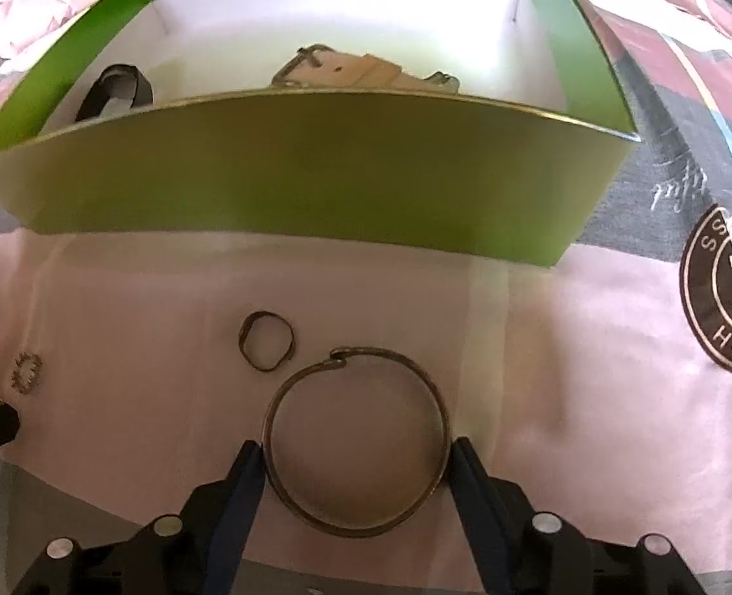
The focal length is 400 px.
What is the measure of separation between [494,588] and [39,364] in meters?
0.202

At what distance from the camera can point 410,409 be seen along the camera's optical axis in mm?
124

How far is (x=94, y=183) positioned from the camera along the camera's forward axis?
126 millimetres

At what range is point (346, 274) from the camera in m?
0.144

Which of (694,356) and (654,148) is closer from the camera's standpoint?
(694,356)

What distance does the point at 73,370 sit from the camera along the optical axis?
138 millimetres

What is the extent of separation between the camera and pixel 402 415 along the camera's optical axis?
12.3 cm

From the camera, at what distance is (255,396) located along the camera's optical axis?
129 mm

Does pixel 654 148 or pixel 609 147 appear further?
pixel 654 148

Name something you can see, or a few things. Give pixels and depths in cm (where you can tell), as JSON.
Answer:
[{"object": "sparkly ring", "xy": [19, 371]}, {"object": "small dark ring", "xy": [245, 329]}, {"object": "thin bronze bangle", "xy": [354, 526]}, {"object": "green box", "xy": [301, 183], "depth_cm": 12.0}]

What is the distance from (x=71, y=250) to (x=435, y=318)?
18.1 cm

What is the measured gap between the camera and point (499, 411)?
0.121 metres

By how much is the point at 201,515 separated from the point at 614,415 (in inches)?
5.24

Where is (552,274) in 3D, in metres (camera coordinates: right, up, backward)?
(0.070, 0.010, -0.138)

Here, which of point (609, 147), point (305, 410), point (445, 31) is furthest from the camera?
point (445, 31)

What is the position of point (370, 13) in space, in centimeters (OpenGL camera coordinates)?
(0.4, 19.5, -22.0)

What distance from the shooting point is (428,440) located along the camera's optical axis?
0.119 metres

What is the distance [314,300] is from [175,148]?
0.233 feet
